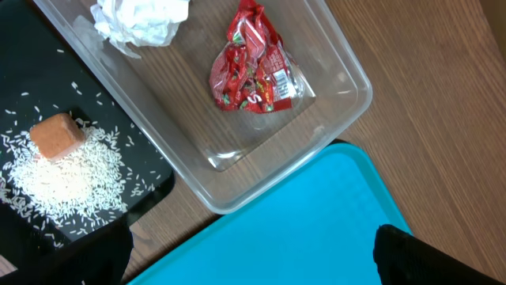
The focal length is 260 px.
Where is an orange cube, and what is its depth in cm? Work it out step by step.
Pixel: (58, 135)
Opposite edges: (45, 119), (68, 152)
Apparent span = sqrt((68 - 45)^2 + (152 - 119)^2) = 40 px
Actual span: about 3.9 cm
Distance = focal length * actual span / apparent span = 260 * 3.9 / 40 = 25.4 cm
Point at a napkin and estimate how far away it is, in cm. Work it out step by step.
Pixel: (142, 18)
Opposite edges: (95, 29), (177, 29)
Apparent span = 177 - 95 = 82 px
Actual span: about 7.4 cm
Distance = focal length * actual span / apparent span = 260 * 7.4 / 82 = 23.5 cm
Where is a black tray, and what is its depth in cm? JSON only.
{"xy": [47, 64], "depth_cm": 27.2}
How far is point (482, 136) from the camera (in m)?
0.381
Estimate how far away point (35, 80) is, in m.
0.272
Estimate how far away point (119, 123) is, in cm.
29.1
